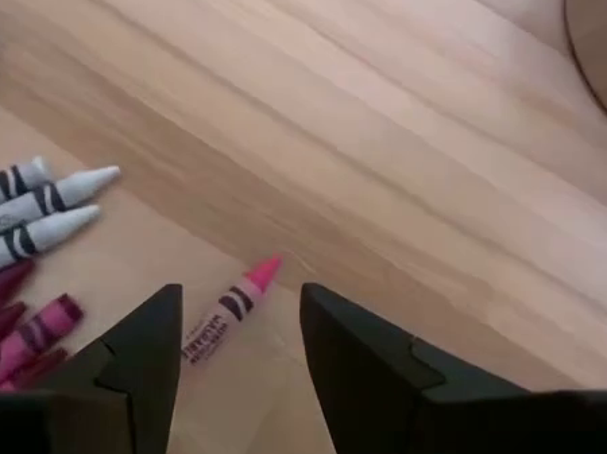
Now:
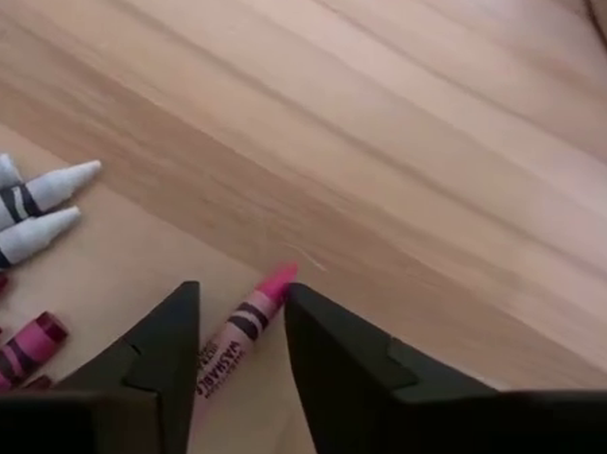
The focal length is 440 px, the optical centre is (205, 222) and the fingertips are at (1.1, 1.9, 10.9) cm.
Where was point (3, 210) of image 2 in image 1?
[34, 205]
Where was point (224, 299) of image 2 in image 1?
[218, 289]
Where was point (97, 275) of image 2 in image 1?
[111, 264]
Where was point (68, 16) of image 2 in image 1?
[98, 42]
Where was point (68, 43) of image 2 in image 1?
[97, 65]
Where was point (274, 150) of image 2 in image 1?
[276, 166]
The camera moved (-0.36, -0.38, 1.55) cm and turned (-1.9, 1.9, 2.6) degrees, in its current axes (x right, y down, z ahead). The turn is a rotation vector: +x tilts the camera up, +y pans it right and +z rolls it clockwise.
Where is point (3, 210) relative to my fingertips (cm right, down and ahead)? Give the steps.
Same point in image 1: (34, 205)
Lens distortion: small
With the camera's turn undone = (34, 205) rotated by (1.9, -1.9, -2.6) degrees = (16, 198)
Parallax in x = 16 − 3 = 13 px
Pixels from centre = 16 − 205 = -189 px
Depth = (focal length × move right − pixels from centre × move ahead) ÷ parallax = (440 × (-0.36) − (-189) × 1.55) ÷ 13 = (-158.4 − (-292.95)) ÷ 13 = 134.55 ÷ 13 = 10.4 cm
Right of the camera = (x − centre x) × depth ÷ focal length = (3 − 205) × 10.4 ÷ 440 = -4.8 cm
Down from the camera = (y − centre y) × depth ÷ focal length = (210 − 222) × 10.4 ÷ 440 = -0.3 cm
From the fingertips = (right, down, depth) − fingertips = (-4.8, -0.3, 10.4) − (1.1, 1.9, 10.9) = (-5.9, -2.2, -0.5) cm
Would closing now pinch that exact spot? no
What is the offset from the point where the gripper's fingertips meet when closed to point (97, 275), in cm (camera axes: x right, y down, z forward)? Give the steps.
Same point in image 1: (111, 264)
Lens distortion: small
With the camera's turn undone = (111, 264) rotated by (1.9, -1.9, -2.6) degrees = (98, 254)
Parallax in y = 254 − 275 = -21 px
Pixels from centre = 254 − 222 = 32 px
Depth = (focal length × move down − pixels from centre × move ahead) ÷ parallax = (440 × (-0.38) − 32 × 1.55) ÷ (-21) = (-167.2 − 49.6) ÷ (-21) = -216.8 ÷ (-21) = 10.3 cm
Right of the camera = (x − centre x) × depth ÷ focal length = (97 − 205) × 10.3 ÷ 440 = -2.5 cm
Down from the camera = (y − centre y) × depth ÷ focal length = (275 − 222) × 10.3 ÷ 440 = 1.2 cm
From the fingertips = (right, down, depth) − fingertips = (-2.5, 1.2, 10.3) − (1.1, 1.9, 10.9) = (-3.6, -0.7, -0.6) cm
Would closing now pinch that exact spot? maybe
